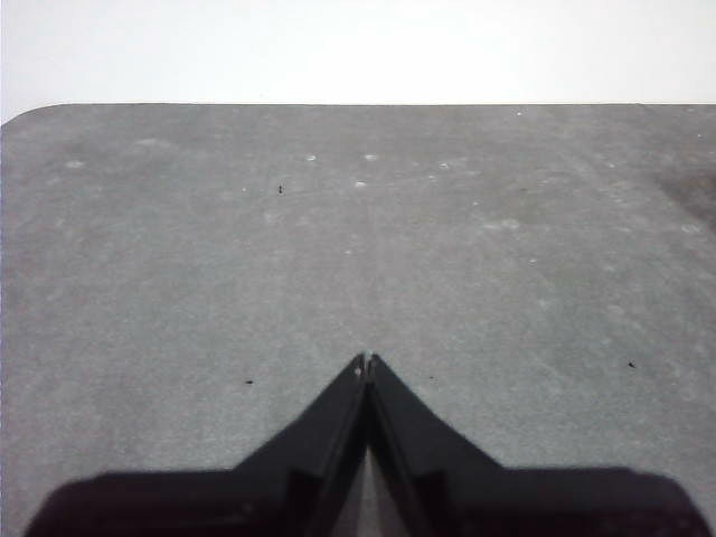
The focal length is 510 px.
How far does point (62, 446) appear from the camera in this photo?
23.6cm

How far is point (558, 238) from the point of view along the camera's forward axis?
40.7 cm

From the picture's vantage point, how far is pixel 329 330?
0.308 m

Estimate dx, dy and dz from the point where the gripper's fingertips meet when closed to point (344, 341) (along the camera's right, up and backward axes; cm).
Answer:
(-1.3, -1.6, -16.8)

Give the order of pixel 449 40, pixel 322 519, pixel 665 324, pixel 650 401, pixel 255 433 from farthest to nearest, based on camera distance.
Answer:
pixel 449 40 > pixel 665 324 > pixel 650 401 > pixel 255 433 > pixel 322 519

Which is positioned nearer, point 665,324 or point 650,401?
point 650,401

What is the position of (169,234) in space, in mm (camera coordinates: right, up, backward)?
(-152, 27, -394)

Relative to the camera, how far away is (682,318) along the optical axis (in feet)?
1.078

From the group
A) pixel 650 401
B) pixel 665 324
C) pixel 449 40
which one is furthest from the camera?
pixel 449 40

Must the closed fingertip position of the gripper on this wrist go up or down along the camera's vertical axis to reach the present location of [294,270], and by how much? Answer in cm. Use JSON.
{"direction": "up", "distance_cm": 2.6}

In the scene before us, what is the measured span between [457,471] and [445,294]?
0.945 feet

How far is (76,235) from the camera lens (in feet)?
1.275

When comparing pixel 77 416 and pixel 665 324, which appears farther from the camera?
pixel 665 324

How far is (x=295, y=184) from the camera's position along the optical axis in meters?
0.477

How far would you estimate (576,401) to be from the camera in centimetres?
26.9

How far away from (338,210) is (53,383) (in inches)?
9.62

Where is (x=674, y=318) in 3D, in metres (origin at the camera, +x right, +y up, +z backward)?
(0.198, -0.032, -0.328)

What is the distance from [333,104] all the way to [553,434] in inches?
21.35

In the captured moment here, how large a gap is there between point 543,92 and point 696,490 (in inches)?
23.10

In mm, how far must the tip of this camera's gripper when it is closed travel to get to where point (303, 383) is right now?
148

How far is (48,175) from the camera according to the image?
47.5 centimetres

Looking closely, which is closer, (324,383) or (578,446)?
(578,446)

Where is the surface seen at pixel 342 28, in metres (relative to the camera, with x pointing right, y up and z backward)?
(-0.029, 0.297, -0.630)

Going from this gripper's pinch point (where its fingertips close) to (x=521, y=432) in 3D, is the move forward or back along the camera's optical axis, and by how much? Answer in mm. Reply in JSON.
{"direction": "forward", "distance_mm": 118}

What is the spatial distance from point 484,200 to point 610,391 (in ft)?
0.739

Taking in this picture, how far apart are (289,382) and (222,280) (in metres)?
0.107

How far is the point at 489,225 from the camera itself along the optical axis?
0.422m
